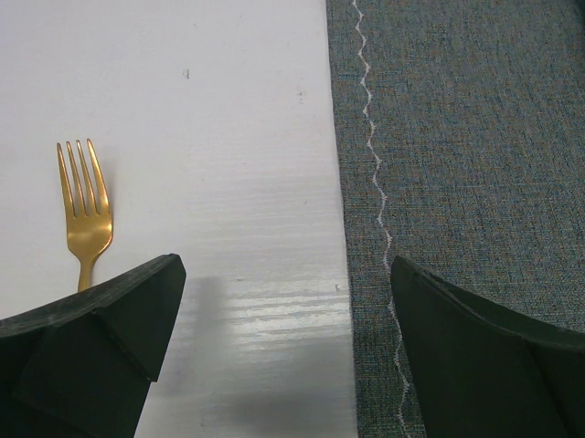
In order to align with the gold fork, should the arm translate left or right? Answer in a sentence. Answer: Measured against the claw, the gold fork lies left.
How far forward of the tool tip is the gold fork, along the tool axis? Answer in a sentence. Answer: The gripper's remaining advance to be level with the gold fork is 0.034 m.
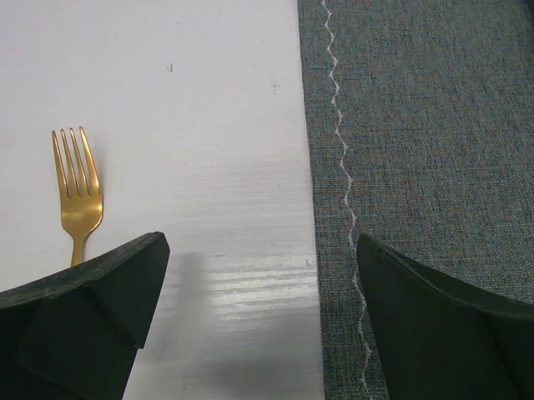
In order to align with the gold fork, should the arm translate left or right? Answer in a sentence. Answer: Measured against the claw, the gold fork lies left.
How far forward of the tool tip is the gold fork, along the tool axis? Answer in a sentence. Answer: The gripper's remaining advance to be level with the gold fork is 0.034 m.
